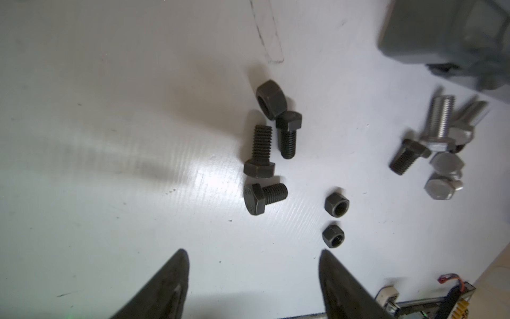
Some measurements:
Operator: As the image shows it, is the black hexagonal nut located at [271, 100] left or right of the short black hex-head bolt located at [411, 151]?
1) right
2) left
Robot: 2)
Operator: Would you say the short black hex-head bolt is farther from the viewer than the black hexagonal nut, or closer to the viewer?
1) closer
2) farther
Robot: 2)
Operator: To get the black hexagonal nut onto the short black hex-head bolt, is the required image direction down or up?
1) up
2) down
Robot: 2)
